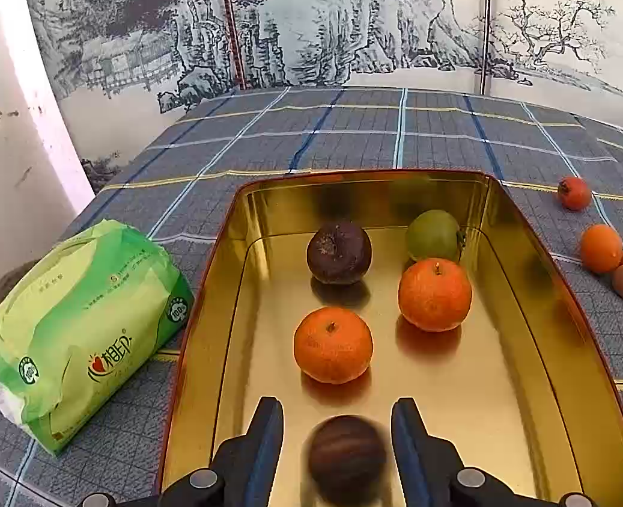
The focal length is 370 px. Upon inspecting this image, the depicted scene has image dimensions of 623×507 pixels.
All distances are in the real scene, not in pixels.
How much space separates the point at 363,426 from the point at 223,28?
2.464 ft

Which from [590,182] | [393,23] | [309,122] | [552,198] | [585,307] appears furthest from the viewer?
[393,23]

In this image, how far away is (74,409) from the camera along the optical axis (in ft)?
0.506

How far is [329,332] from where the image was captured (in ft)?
0.545

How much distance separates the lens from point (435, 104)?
515mm

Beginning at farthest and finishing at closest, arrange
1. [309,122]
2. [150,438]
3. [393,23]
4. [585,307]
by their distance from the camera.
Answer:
1. [393,23]
2. [309,122]
3. [585,307]
4. [150,438]

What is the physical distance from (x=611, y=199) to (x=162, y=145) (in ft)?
1.870

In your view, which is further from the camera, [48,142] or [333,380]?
[48,142]

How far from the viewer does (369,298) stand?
222 millimetres

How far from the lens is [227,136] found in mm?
472

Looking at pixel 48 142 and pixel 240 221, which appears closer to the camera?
pixel 240 221

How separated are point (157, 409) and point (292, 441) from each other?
0.252ft

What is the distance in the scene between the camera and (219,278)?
0.191 m

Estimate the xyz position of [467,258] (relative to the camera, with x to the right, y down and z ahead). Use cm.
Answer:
(10.8, 0.1, 24.2)

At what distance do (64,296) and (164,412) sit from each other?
8.4cm

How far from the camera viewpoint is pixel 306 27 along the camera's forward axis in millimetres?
632

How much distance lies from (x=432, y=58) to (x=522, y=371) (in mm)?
674

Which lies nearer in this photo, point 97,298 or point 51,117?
point 97,298

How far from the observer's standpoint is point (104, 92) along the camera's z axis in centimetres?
71.8

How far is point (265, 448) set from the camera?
3.44 inches

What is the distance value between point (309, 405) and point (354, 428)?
30 mm

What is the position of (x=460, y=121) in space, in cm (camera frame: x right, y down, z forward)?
(19.5, -18.4, 45.0)

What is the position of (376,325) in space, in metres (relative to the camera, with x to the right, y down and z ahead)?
(0.037, 0.041, 0.205)
